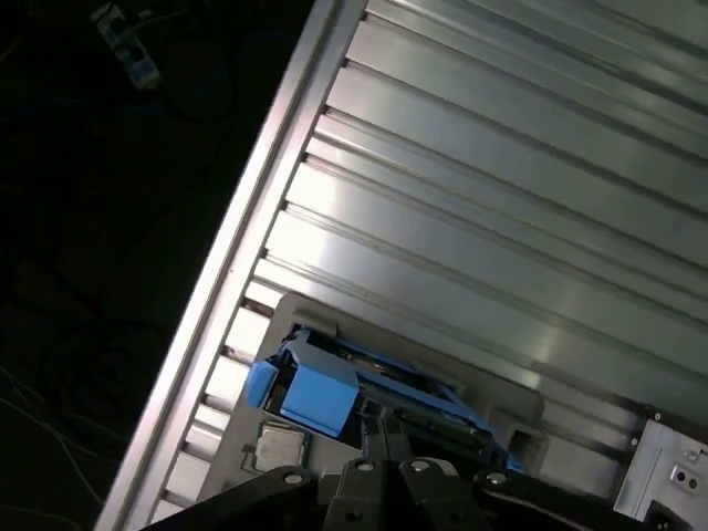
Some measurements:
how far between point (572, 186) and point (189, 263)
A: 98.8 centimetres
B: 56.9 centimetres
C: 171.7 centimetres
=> A
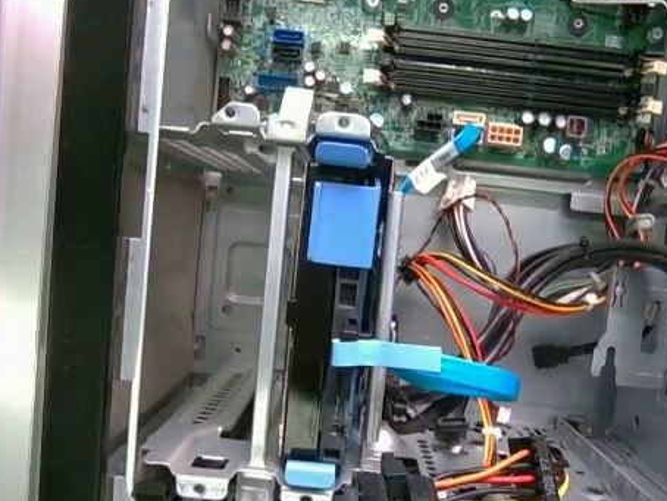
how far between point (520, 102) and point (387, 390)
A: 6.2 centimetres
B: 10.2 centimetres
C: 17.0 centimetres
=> C
